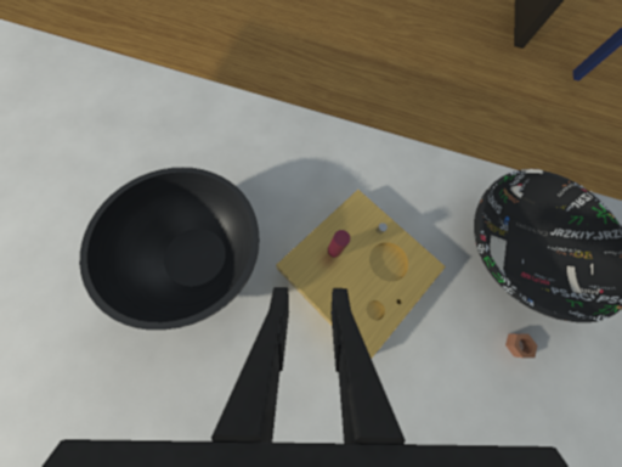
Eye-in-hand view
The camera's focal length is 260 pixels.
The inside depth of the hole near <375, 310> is 0.3 inches.
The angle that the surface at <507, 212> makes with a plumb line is 59°.
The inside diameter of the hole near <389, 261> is 1.4 inches.
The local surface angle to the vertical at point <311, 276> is 90°.
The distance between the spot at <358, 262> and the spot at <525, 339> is 6.5 inches.
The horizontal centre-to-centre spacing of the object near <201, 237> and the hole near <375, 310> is 6.5 inches.
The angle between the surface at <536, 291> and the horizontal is 32°.
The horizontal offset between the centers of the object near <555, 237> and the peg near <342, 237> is 7.7 inches.
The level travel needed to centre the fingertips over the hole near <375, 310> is 2.5 inches.
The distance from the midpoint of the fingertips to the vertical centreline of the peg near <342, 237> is 2.4 inches.
